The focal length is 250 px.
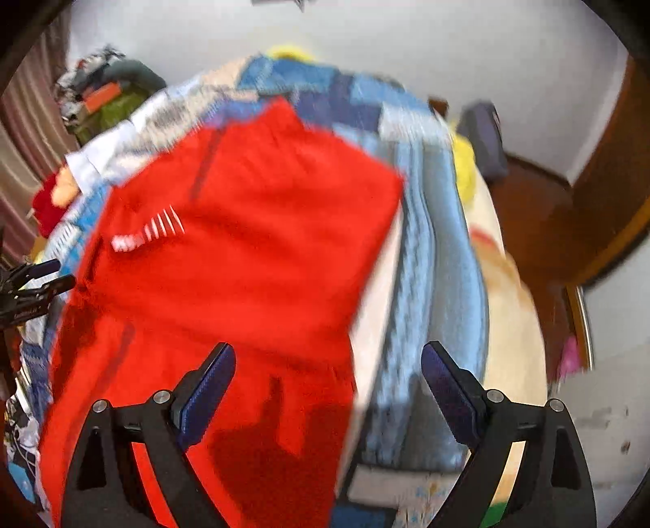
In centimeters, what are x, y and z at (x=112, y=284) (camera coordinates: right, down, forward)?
(-29.8, 1.5, 25.0)

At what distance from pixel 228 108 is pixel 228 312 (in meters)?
0.529

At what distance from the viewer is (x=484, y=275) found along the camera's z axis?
20.6cm

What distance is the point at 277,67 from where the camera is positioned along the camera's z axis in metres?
0.496

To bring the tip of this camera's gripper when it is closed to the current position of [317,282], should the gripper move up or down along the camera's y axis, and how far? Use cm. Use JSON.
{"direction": "up", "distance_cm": 3.0}

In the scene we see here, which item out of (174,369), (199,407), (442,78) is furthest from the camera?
(442,78)

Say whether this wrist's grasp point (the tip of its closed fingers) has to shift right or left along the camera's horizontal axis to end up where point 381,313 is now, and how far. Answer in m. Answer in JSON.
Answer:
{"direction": "right", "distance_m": 0.042}

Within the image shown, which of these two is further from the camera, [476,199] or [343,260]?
[476,199]

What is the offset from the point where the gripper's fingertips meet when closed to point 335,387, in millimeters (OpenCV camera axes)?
(4, 43, 34)

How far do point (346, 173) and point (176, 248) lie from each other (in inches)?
8.37

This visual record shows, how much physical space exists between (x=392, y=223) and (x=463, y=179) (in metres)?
0.196

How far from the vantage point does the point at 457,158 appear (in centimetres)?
33.0

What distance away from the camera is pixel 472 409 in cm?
6.1

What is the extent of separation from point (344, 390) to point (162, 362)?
157mm

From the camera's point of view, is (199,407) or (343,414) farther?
(343,414)

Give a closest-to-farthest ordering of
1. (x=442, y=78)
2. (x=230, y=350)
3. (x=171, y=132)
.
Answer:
(x=230, y=350), (x=171, y=132), (x=442, y=78)

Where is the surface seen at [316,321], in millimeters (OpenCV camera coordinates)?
(-9, 37, 191)

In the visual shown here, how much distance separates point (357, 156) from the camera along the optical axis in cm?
26.7

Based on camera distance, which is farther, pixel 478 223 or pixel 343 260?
pixel 478 223

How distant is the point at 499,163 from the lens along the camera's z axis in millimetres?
1009

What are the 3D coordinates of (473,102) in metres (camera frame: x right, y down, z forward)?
(0.846, -1.000, 1.007)

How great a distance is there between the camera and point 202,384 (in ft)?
0.248

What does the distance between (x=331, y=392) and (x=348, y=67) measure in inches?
57.85

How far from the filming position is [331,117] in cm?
36.8

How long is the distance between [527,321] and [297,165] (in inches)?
12.25

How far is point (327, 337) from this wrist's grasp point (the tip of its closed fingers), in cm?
5.5

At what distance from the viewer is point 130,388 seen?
0.504 ft
